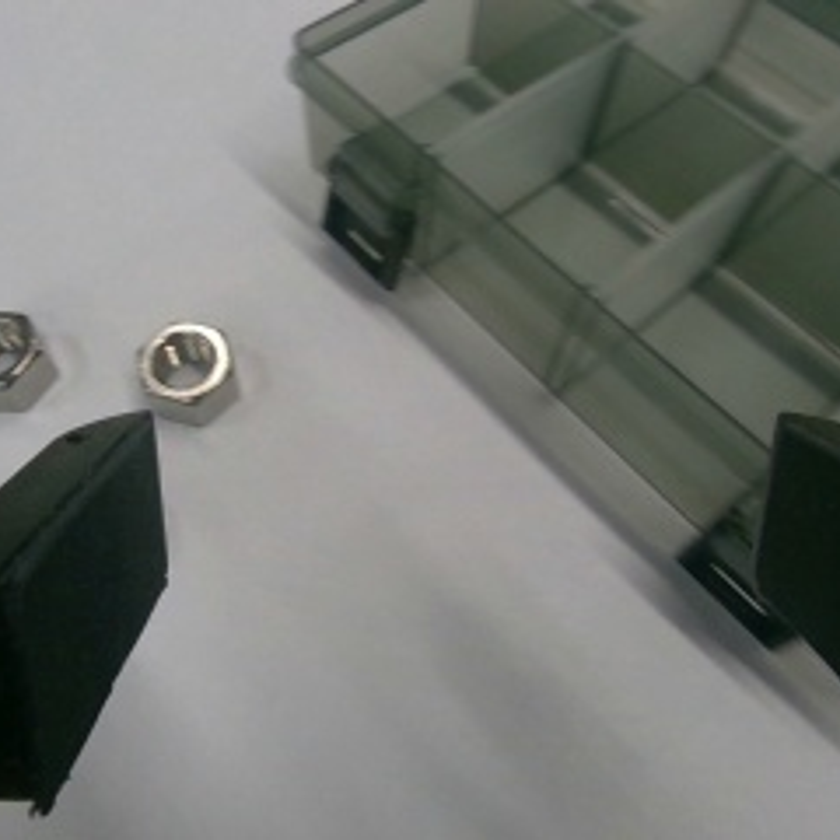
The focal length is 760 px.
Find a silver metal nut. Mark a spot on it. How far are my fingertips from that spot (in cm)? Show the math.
Where the fingertips would meet: at (447, 463), depth ~ 11.2 cm
Silver metal nut: at (190, 383), depth ~ 18.3 cm
Ahead = object depth - fingertip depth = 18.3 - 11.2 = 7.1 cm
Right of the fingertips ~ -5.6 cm
Down from the fingertips ~ -1.5 cm
Total distance = sqrt(ahead**2 + right**2 + down**2) = sqrt(7.1**2 + (-5.6)**2 + (-1.5)**2) = 9.2 cm
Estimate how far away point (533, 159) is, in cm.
19.7
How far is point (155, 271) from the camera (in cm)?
19.8
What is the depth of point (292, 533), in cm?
16.7
